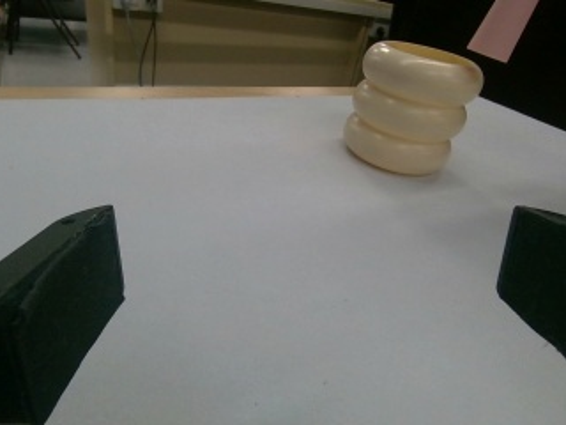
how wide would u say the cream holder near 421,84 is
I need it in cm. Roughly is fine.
10
